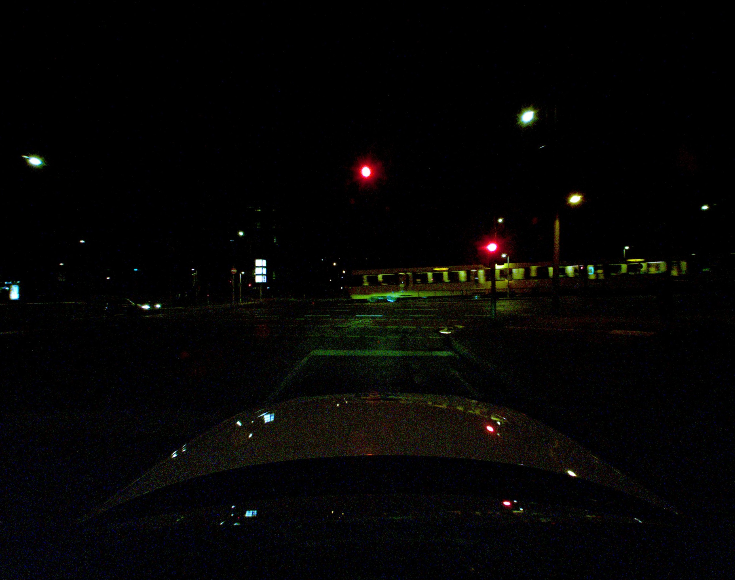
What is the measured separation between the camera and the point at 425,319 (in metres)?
13.7

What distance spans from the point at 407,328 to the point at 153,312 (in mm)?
22849

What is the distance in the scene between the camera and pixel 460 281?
2811 centimetres

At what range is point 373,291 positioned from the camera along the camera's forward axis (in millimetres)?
28437

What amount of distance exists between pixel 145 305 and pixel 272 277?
4018 cm

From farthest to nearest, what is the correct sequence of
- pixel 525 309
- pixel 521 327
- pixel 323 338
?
pixel 525 309 → pixel 521 327 → pixel 323 338

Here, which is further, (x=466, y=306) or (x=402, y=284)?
(x=402, y=284)

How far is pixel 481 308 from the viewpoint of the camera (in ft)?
62.2

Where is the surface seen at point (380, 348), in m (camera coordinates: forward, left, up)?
(7.09, -0.21, -1.52)

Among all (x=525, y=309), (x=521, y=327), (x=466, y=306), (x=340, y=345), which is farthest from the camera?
(x=466, y=306)

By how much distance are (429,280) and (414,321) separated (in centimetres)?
1564

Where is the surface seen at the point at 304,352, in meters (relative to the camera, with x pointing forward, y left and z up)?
(6.68, 1.64, -1.53)

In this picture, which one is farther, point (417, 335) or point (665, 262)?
point (665, 262)

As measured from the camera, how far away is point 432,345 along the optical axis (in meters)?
7.49

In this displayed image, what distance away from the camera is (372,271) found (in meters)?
28.5

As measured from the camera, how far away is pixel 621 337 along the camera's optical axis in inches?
282

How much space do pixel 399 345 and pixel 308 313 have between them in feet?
36.5

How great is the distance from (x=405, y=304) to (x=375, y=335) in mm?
15277

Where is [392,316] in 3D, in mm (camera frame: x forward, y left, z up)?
(15294, -1108, -1522)

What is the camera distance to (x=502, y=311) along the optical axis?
55.1ft

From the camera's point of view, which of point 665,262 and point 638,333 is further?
point 665,262

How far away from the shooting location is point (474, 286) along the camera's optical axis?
27496 millimetres

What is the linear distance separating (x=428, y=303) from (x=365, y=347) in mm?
17172
